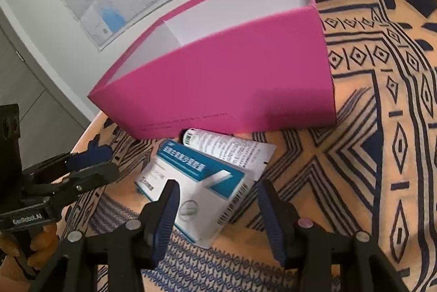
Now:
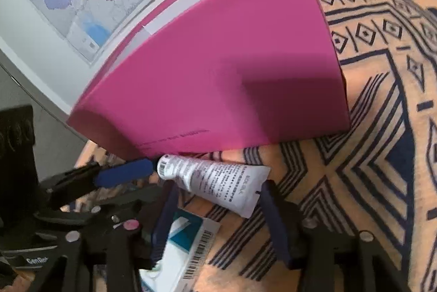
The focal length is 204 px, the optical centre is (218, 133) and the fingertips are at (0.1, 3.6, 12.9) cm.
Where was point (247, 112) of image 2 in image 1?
[257, 109]
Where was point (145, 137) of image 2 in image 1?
[168, 116]
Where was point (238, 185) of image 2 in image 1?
[251, 156]
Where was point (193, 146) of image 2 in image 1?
[212, 127]
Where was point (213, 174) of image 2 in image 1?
[231, 145]
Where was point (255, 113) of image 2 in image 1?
[263, 110]
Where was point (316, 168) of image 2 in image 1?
[309, 148]
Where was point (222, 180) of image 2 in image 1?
[238, 151]
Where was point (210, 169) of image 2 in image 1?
[229, 142]
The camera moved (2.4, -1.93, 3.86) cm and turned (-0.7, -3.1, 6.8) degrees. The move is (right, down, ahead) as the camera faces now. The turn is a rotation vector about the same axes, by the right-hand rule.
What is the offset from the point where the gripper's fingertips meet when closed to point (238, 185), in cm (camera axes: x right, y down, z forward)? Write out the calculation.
Same point in image 1: (251, 156)
Lens distortion: small
Without the rotation = (251, 156) rotated by (0.7, 3.1, -6.8) degrees = (265, 149)
Disparity in y = 149 − 185 = -36 px
Pixels from centre = 149 − 133 = 16 px
Depth = (focal length × move down − pixels from centre × move ahead) ÷ disparity = (204 × (-1.93) − 16 × 3.86) ÷ (-36) = (-393.72 − 61.76) ÷ (-36) = -455.48 ÷ (-36) = 12.7 cm
Right of the camera = (x − centre x) × depth ÷ focal length = (238 − 218) × 12.7 ÷ 204 = 1.2 cm
Down from the camera = (y − centre y) × depth ÷ focal length = (185 − 133) × 12.7 ÷ 204 = 3.2 cm
Offset = (right, down, depth) − fingertips = (1.2, 3.2, 12.7) − (0.1, 3.6, 12.9) = (1.1, -0.4, -0.2) cm
Between the fingers? yes
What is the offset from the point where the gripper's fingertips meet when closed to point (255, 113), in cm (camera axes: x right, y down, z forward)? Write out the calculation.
Same point in image 1: (263, 110)
Lens distortion: too large to triangulate
Estimated depth ≈ 11.8 cm
Right of the camera = (x − centre x) × depth ÷ focal length = (255 − 218) × 11.8 ÷ 204 = 2.1 cm
Down from the camera = (y − centre y) × depth ÷ focal length = (113 − 133) × 11.8 ÷ 204 = -1.2 cm
Offset = (right, down, depth) − fingertips = (2.1, -1.2, 11.8) − (0.1, 3.6, 12.9) = (2.0, -4.8, -1.1) cm
Between the fingers? no
